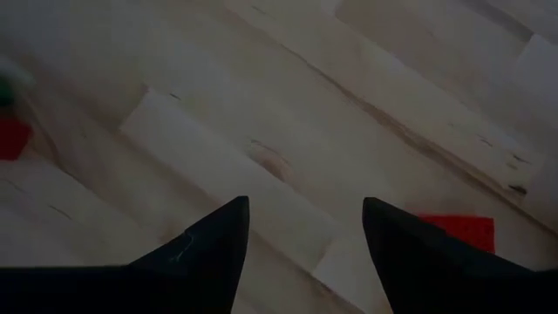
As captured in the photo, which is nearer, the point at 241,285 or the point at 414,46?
the point at 241,285

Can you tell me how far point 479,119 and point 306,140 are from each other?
5.80 inches

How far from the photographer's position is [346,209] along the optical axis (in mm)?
225

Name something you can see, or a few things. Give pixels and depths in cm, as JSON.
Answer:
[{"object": "red block", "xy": [458, 228], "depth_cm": 20.8}]

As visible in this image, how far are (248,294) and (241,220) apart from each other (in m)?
0.153

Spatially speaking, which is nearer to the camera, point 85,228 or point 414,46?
point 85,228

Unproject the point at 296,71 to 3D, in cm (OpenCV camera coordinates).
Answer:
(1.2, -7.2, 23.4)

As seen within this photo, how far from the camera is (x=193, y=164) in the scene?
0.736 ft

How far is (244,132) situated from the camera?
22.8cm

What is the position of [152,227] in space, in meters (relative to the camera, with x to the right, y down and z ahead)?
(-0.101, 0.053, 0.219)

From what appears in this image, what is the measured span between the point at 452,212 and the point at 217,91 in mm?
214

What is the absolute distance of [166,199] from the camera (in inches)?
8.71

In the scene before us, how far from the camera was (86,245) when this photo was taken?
0.709 ft

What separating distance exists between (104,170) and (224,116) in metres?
0.104

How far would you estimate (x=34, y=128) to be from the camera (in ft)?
0.731

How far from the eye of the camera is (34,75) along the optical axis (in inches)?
8.93

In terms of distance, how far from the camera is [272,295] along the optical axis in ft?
0.713
